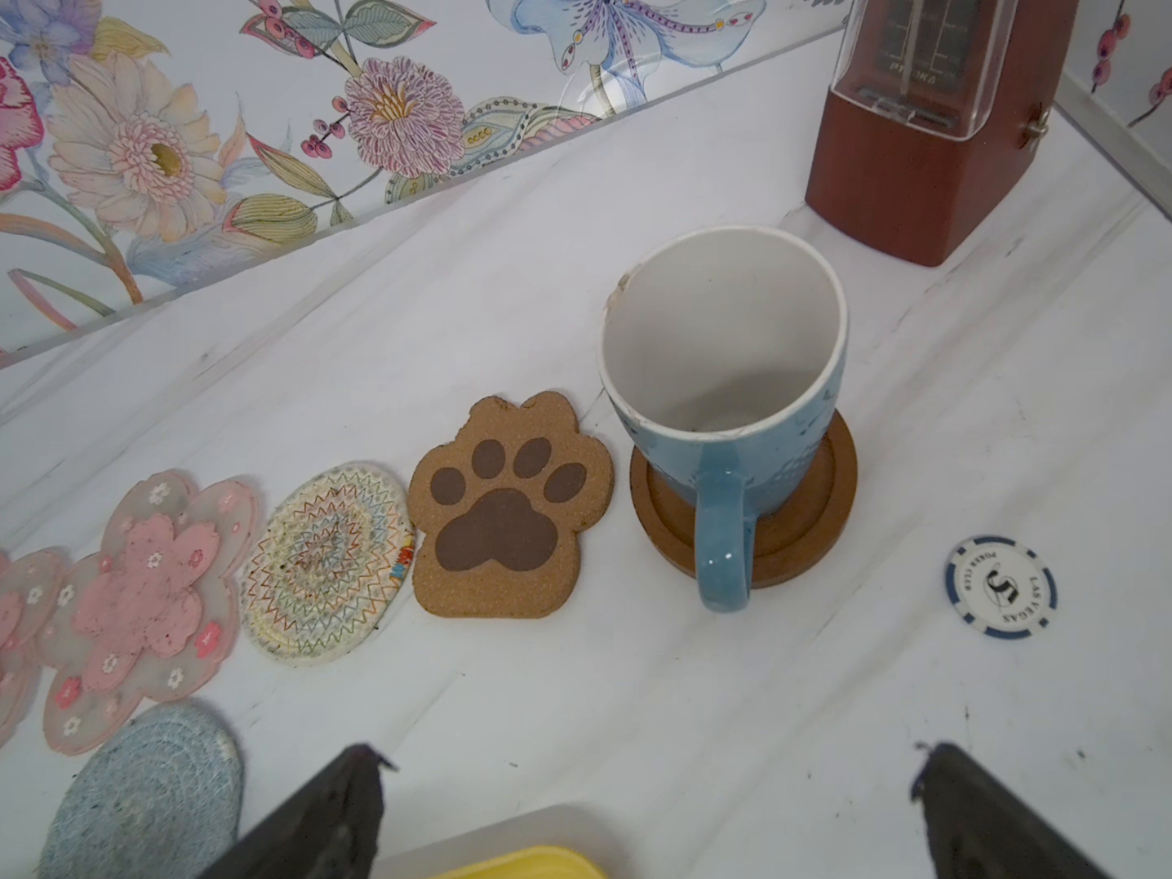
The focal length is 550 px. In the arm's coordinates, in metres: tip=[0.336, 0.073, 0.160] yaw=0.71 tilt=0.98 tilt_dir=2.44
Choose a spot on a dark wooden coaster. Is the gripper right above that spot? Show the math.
Dark wooden coaster: at (814, 517)
Going straight down, the gripper lands at: (724, 776)
Offset right in the picture ≈ 0.049 m
Offset up in the picture ≈ 0.097 m
Picture right, in the arm's axes = (cos(yaw), sin(yaw)) = (cos(0.71), sin(0.71)) = (0.758, 0.652)
Picture up, in the arm's axes = (-sin(yaw), cos(yaw)) = (-0.652, 0.758)
Move = offset right × picture right + offset up × picture up = 0.049 × (0.758, 0.652) + 0.097 × (-0.652, 0.758) = (-0.026, 0.105) m
Goal = tip + move = (0.336, 0.073) + (-0.026, 0.105) = (0.310, 0.178) m
Length of the move = √((-0.026)² + 0.105²) = 0.108 m
Lined up (within 0.02 m)? 0.108 ≥ 0.02, so no
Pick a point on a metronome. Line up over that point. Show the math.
Metronome: at (925, 127)
Going straight down, the gripper lands at: (724, 776)
Offset right in the picture ≈ 0.120 m
Offset up in the picture ≈ 0.252 m
Picture right, in the arm's axes = (cos(yaw), sin(yaw)) = (cos(0.71), sin(0.71)) = (0.758, 0.652)
Picture up, in the arm's axes = (-sin(yaw), cos(yaw)) = (-0.652, 0.758)
Move = offset right × picture right + offset up × picture up = 0.120 × (0.758, 0.652) + 0.252 × (-0.652, 0.758) = (-0.073, 0.269) m
Goal = tip + move = (0.336, 0.073) + (-0.073, 0.269) = (0.263, 0.342) m
Length of the move = √((-0.073)² + 0.269²) = 0.279 m
Lined up before the move (within 0.02 m)? 0.279 ≥ 0.02, so no
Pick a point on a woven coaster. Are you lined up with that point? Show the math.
Woven coaster: at (327, 560)
Going straight down, the gripper lands at: (724, 776)
Offset right in the picture ≈ -0.211 m
Offset up in the picture ≈ 0.100 m
Picture right, in the arm's axes = (cos(yaw), sin(yaw)) = (cos(0.71), sin(0.71)) = (0.758, 0.652)
Picture up, in the arm's axes = (-sin(yaw), cos(yaw)) = (-0.652, 0.758)
Move = offset right × picture right + offset up × picture up = -0.211 × (0.758, 0.652) + 0.100 × (-0.652, 0.758) = (-0.225, -0.062) m
Goal = tip + move = (0.336, 0.073) + (-0.225, -0.062) = (0.111, 0.011) m
Length of the move = √((-0.225)² + (-0.062)²) = 0.233 m
Lined up (within 0.02 m)? 0.233 ≥ 0.02, so no
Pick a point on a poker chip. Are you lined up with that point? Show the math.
Poker chip: at (1001, 584)
Going straight down, the gripper lands at: (724, 776)
Offset right in the picture ≈ 0.120 m
Offset up in the picture ≈ 0.064 m
Picture right, in the arm's axes = (cos(yaw), sin(yaw)) = (cos(0.71), sin(0.71)) = (0.758, 0.652)
Picture up, in the arm's axes = (-sin(yaw), cos(yaw)) = (-0.652, 0.758)
Move = offset right × picture right + offset up × picture up = 0.120 × (0.758, 0.652) + 0.064 × (-0.652, 0.758) = (0.049, 0.127) m
Goal = tip + move = (0.336, 0.073) + (0.049, 0.127) = (0.385, 0.200) m
Length of the move = √(0.049² + 0.127²) = 0.136 m
Lined up (within 0.02 m)? 0.136 ≥ 0.02, so no
